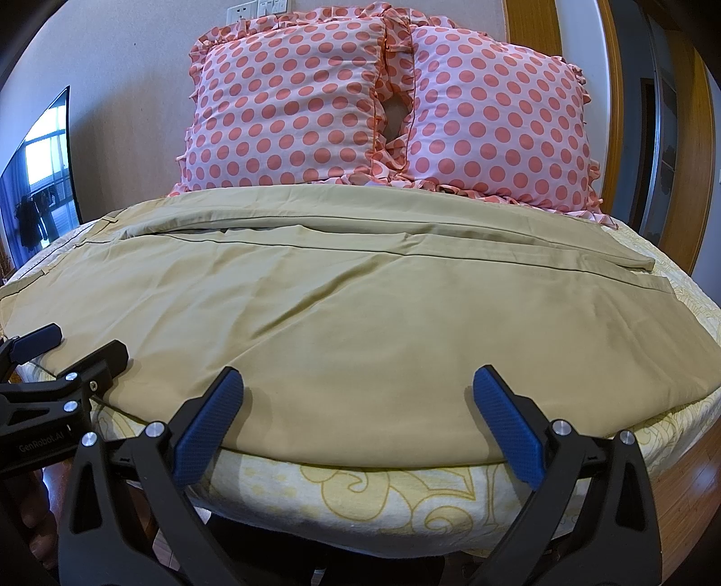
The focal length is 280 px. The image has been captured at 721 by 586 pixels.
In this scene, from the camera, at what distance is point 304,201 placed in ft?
1.199

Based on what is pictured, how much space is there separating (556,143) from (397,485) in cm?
54.7

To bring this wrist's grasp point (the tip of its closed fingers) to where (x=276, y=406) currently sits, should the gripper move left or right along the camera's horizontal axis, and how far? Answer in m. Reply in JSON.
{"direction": "left", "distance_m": 0.036}

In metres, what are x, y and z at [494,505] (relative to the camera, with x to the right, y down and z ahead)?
(0.048, 0.075, 0.069)

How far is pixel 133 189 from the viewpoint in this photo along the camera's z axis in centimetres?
61.5

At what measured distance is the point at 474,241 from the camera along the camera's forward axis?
0.230 m

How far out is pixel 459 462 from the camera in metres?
0.085

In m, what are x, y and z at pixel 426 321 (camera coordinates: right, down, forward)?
(0.038, 0.015, 0.152)

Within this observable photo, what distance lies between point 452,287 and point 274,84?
0.513 meters

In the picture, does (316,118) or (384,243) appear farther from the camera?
(316,118)

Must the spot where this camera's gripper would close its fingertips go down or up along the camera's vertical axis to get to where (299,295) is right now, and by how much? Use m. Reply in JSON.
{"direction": "up", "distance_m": 0.036}

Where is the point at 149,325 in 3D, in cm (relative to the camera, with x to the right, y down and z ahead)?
(-13.9, 2.0, 14.5)

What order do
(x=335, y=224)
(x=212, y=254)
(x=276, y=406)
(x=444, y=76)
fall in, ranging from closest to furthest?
(x=276, y=406) < (x=212, y=254) < (x=335, y=224) < (x=444, y=76)

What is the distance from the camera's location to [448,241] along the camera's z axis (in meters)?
0.229

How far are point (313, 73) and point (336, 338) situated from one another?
0.516 m

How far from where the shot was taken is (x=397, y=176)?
18.23 inches

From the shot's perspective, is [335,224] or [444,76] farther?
[444,76]

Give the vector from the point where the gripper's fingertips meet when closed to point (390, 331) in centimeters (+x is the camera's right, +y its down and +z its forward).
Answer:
(1.5, -1.7, 1.7)

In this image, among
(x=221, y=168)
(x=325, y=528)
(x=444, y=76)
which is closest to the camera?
(x=325, y=528)

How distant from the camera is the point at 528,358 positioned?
12.5 cm

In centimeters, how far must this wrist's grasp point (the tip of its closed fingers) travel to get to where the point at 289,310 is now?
5.7

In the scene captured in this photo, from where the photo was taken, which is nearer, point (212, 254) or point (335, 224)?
point (212, 254)

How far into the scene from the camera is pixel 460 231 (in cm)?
24.6

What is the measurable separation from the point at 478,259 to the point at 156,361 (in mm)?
239

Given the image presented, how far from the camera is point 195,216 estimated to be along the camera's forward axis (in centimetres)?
26.9

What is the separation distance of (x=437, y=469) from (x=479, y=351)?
0.067 metres

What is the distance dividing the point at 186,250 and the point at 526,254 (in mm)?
321
